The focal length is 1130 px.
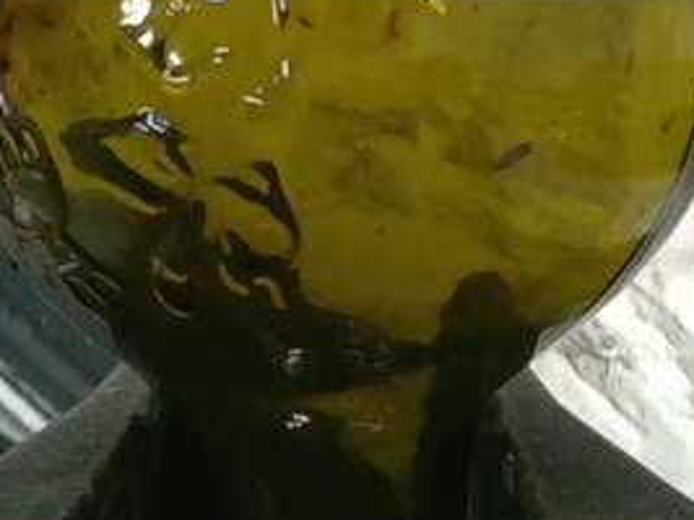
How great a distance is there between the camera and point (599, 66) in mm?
94

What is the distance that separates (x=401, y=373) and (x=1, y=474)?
0.035m

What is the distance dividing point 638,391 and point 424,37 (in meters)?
0.202

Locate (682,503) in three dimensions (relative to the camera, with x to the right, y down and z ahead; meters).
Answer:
(0.025, 0.018, 0.084)

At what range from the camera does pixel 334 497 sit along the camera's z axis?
0.363 ft

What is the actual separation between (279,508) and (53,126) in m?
0.043

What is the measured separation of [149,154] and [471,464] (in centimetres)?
4.6

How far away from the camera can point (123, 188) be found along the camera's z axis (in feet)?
0.313

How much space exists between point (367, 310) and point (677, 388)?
191 millimetres

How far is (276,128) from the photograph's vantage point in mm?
92

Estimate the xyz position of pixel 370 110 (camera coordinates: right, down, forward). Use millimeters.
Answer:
(2, -12, 92)

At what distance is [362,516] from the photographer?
4.39 inches

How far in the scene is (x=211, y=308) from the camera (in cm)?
10.0

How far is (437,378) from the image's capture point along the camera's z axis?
0.345 feet

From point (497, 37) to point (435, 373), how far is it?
0.104 feet

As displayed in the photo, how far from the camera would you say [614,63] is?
9.4 cm

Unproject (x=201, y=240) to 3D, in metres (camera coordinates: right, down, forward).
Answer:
(-0.012, -0.002, 0.096)

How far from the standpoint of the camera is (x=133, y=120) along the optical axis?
9.3cm
